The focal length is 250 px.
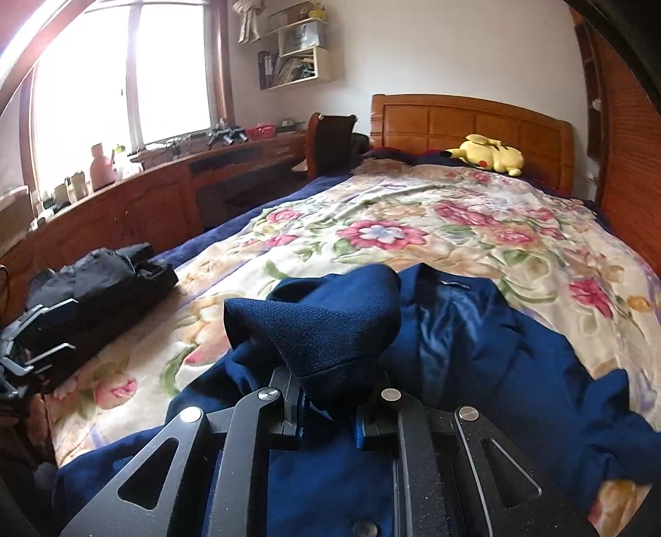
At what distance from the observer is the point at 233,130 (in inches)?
52.08

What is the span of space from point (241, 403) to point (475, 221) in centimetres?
76.9

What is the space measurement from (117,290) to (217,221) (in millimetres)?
1037

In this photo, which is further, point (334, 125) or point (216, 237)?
point (334, 125)

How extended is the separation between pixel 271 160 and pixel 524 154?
1587 mm

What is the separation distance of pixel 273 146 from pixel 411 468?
166.3 cm

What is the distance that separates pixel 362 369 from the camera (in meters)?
0.077

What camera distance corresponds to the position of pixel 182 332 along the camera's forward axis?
0.337 meters

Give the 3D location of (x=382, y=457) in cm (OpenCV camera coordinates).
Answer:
(4.6, 15.1, 17.6)

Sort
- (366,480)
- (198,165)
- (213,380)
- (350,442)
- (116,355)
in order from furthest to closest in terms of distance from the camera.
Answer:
(198,165) → (116,355) → (213,380) → (350,442) → (366,480)

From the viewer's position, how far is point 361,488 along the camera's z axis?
0.500 ft

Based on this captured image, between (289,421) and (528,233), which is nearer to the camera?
(289,421)

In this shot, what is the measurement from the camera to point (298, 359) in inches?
3.15

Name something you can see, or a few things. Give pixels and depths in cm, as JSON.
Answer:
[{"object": "jacket", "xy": [474, 351], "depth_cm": 26.3}, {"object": "bed", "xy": [413, 231], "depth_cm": 58.6}]

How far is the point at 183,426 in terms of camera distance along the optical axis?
5.8 centimetres

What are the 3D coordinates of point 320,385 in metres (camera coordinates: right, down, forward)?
(-0.003, 0.033, 0.076)

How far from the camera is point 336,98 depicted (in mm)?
1567

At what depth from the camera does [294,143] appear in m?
1.536
